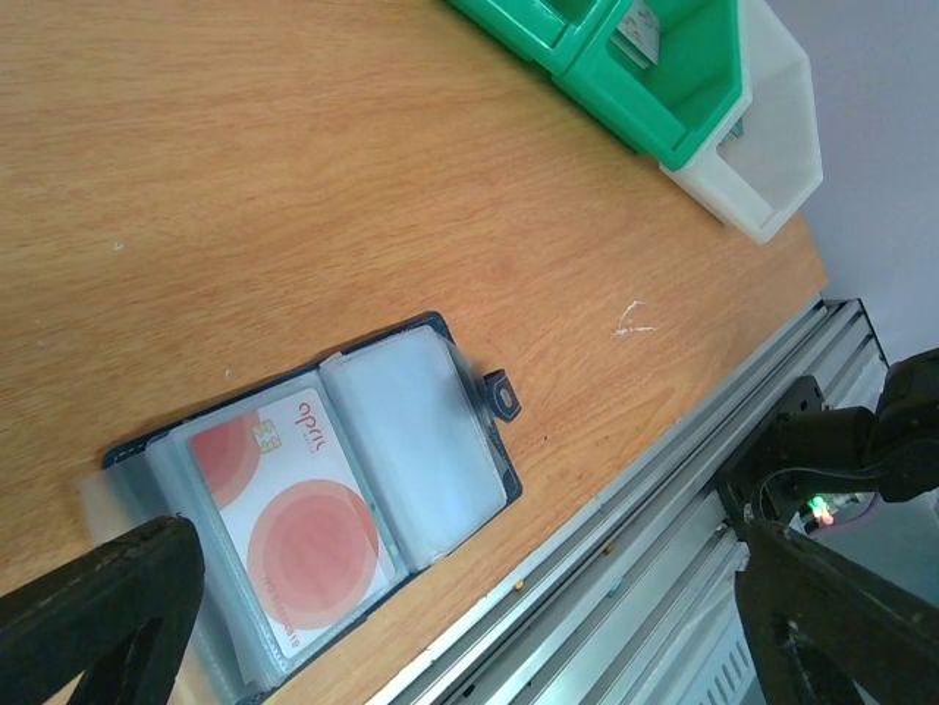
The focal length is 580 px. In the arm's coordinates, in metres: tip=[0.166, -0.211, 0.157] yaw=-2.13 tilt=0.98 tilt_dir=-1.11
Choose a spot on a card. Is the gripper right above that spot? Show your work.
Card: pixel (295, 510)
Spot straight below the gripper: (230, 545)
Offset right in the picture ≈ 0.023 m
Offset up in the picture ≈ 0.013 m
Picture right, in the arm's axes = (cos(yaw), sin(yaw)) = (cos(-2.13), sin(-2.13)) = (-0.531, -0.848)
Picture up, in the arm's axes = (-sin(yaw), cos(yaw)) = (0.848, -0.531)
Move = offset right × picture right + offset up × picture up = 0.023 × (-0.531, -0.848) + 0.013 × (0.848, -0.531) = (-0.001, -0.026) m
New position = tip + move = (0.166, -0.211) + (-0.001, -0.026) = (0.165, -0.237) m
Distance to move = √((-0.001)² + (-0.026)²) = 0.026 m
Lined up (within 0.02 m)? 0.026 ≥ 0.02, so no
